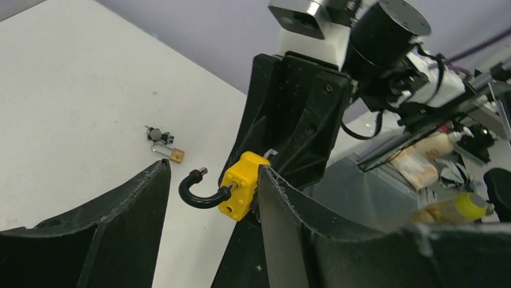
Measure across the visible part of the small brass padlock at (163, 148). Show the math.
Actual size ≈ 7.6 cm
Endpoints: (152, 143), (183, 158)
Apparent size = √((183 − 152)² + (158 − 143)²) = 34 px
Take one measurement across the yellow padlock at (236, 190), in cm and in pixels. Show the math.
Actual size ≈ 5.5 cm
Endpoints: (226, 215), (254, 153)
Apparent size = √((254 − 226)² + (215 − 153)²) = 68 px
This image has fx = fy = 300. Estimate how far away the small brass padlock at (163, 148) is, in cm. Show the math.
Distance = focal length × actual size / apparent size = 300 × 7.6 / 34 = 67.1 cm
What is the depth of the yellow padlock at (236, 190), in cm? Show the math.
Distance = focal length × actual size / apparent size = 300 × 5.5 / 68 = 24.3 cm
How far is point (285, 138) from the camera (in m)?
0.285
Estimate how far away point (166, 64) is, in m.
0.815
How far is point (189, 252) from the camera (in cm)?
56.1
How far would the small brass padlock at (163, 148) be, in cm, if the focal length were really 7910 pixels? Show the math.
Distance = focal length × actual size / apparent size = 7910 × 7.6 / 34 = 1768.1 cm
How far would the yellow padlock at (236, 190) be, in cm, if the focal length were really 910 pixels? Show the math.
Distance = focal length × actual size / apparent size = 910 × 5.5 / 68 = 73.6 cm
